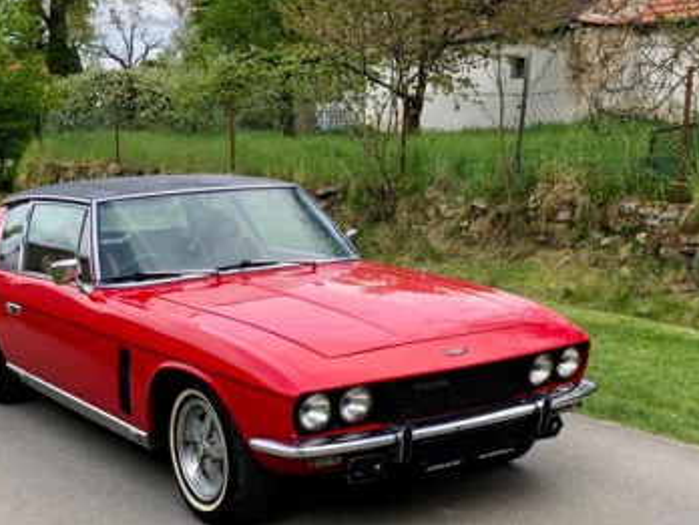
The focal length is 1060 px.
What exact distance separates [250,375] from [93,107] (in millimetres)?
22646

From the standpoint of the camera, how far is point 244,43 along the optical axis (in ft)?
122

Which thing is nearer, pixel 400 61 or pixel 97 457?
pixel 97 457

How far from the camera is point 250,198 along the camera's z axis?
6376 mm

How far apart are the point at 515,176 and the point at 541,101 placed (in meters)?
1.84

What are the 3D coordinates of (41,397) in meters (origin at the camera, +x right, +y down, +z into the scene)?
(-2.14, 0.93, 7.20)

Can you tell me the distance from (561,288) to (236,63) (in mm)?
13251

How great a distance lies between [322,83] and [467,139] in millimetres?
2853

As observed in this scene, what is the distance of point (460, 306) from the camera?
5.24 m

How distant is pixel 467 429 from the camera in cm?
462

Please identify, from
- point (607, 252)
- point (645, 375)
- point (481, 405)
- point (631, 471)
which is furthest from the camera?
point (607, 252)

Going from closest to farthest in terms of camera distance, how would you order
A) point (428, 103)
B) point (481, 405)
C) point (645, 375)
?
1. point (481, 405)
2. point (645, 375)
3. point (428, 103)

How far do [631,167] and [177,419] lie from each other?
25.9 ft

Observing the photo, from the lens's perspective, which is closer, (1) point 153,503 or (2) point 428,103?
(1) point 153,503

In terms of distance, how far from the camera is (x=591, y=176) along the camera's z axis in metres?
12.0

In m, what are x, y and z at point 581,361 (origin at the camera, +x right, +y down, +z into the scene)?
(1.13, 0.48, 5.22)

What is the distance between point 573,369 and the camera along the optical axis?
5.19 meters

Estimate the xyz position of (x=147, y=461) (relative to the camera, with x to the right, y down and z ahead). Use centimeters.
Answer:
(-112, 110, 574)

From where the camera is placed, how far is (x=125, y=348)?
5216mm

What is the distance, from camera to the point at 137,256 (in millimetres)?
5788

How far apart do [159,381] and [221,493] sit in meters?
0.67

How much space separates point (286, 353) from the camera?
4.46 meters

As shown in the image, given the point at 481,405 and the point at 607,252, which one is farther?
the point at 607,252
